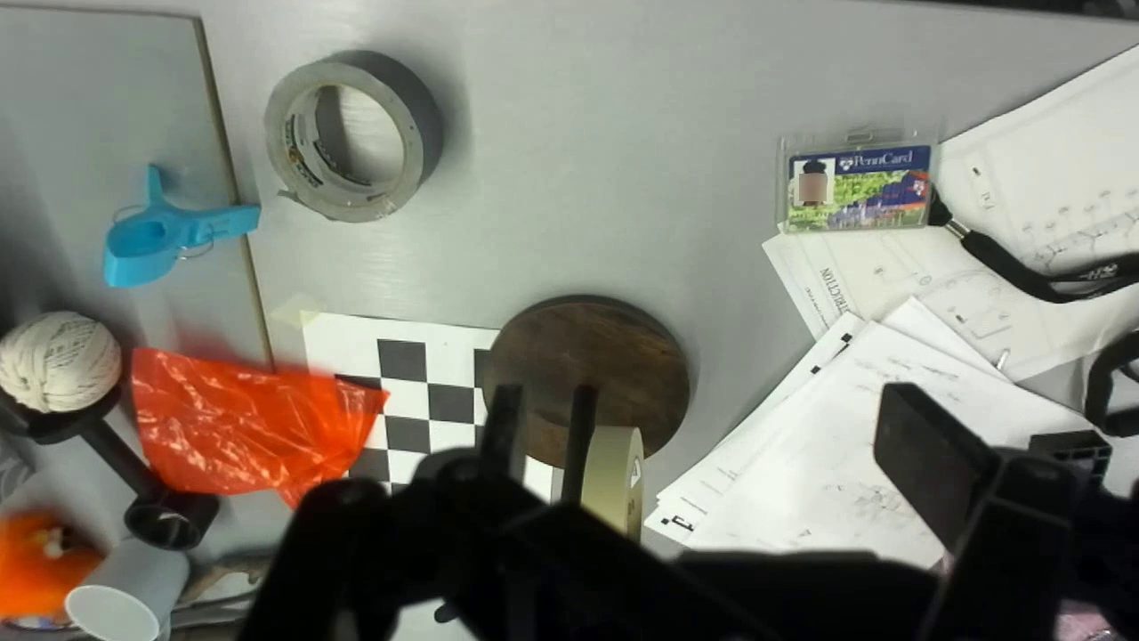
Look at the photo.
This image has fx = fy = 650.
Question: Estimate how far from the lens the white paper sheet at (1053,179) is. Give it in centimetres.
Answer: 42.7

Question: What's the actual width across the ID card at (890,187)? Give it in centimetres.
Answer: 5.3

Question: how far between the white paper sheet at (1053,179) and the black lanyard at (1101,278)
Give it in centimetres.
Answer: 8.4

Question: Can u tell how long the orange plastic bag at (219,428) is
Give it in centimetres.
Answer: 19.2

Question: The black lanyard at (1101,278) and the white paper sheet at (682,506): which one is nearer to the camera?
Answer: black lanyard

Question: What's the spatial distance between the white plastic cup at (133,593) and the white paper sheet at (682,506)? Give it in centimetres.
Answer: 53.1

